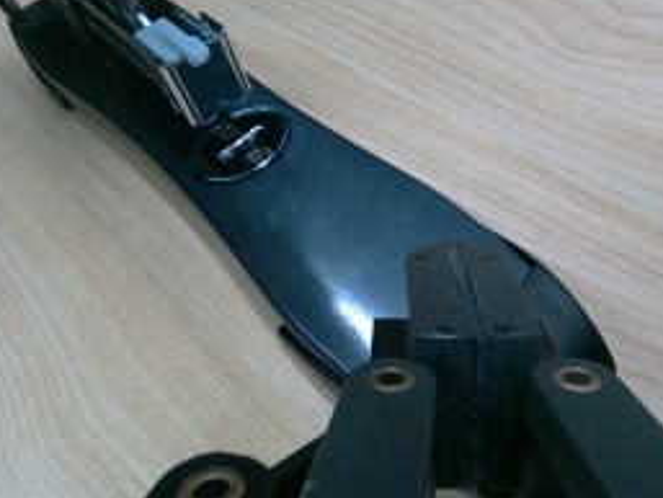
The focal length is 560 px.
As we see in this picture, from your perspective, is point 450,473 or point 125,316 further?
point 125,316

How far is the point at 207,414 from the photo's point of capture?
13.1 cm

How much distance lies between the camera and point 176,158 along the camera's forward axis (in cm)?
16.0

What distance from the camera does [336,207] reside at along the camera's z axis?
0.138 meters

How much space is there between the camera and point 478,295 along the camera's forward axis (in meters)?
0.078

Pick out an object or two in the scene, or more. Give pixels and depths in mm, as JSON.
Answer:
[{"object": "metal staple channel", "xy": [174, 60], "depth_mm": 135}]

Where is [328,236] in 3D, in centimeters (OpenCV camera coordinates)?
(0.0, -0.3, 13.4)

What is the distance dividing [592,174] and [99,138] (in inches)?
6.18

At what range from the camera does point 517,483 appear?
2.92 inches

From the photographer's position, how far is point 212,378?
13.5 cm

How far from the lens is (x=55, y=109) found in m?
0.213

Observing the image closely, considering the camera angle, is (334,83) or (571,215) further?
(334,83)

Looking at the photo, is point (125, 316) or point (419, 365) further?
point (125, 316)

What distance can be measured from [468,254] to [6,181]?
16.6 centimetres

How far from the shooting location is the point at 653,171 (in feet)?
0.451

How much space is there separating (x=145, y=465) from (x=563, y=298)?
95mm

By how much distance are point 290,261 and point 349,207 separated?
0.019m

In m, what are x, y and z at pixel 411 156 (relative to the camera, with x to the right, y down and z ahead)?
(0.023, -0.027, 0.161)
